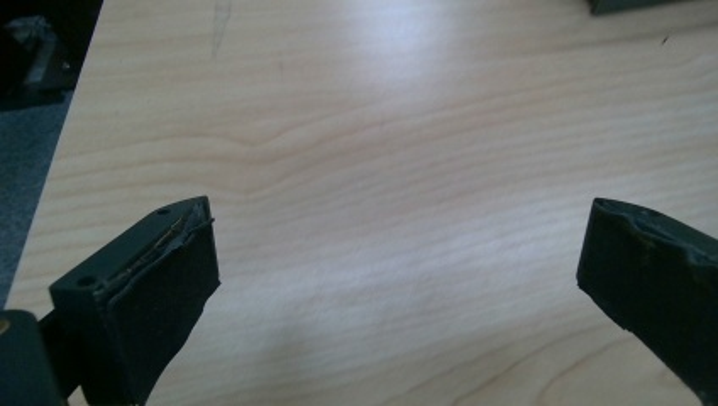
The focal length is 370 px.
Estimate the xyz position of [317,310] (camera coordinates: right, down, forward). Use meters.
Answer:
(-0.015, 0.038, 0.129)

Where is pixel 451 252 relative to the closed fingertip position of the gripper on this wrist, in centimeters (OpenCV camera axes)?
(2.5, 1.7, 2.6)

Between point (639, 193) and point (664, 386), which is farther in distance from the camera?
point (639, 193)

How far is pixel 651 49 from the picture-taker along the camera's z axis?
18.9 cm

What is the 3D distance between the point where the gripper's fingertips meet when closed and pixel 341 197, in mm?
44

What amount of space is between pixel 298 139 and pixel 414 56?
7.8cm

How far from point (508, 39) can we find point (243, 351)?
196 millimetres

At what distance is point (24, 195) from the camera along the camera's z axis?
0.898 meters

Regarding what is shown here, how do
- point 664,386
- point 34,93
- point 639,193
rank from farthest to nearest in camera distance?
point 34,93
point 639,193
point 664,386

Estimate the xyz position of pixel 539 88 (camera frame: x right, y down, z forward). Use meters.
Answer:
(0.088, -0.056, 0.178)

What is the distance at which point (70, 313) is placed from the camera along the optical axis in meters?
0.055

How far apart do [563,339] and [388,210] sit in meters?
0.075

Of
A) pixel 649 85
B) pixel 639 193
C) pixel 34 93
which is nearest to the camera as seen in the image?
pixel 639 193

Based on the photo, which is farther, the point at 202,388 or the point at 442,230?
the point at 442,230

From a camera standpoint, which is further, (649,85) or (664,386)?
(649,85)

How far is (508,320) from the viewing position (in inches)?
4.92

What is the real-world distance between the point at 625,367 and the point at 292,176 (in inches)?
5.38

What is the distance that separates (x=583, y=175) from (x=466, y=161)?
0.159ft

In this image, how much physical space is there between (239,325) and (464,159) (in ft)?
0.364

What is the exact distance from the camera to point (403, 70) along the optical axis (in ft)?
0.615

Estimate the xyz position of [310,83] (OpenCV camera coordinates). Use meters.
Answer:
(-0.024, -0.060, 0.185)

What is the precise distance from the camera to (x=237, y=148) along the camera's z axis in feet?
0.546

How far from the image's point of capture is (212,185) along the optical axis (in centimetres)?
15.7

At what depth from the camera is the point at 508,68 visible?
7.31 inches

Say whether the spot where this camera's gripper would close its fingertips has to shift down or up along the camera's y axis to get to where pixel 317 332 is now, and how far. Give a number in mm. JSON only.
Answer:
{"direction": "down", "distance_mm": 42}

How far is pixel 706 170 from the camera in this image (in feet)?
0.499

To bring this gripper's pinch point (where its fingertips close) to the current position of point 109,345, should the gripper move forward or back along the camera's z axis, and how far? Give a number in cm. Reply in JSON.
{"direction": "back", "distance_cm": 5.5}
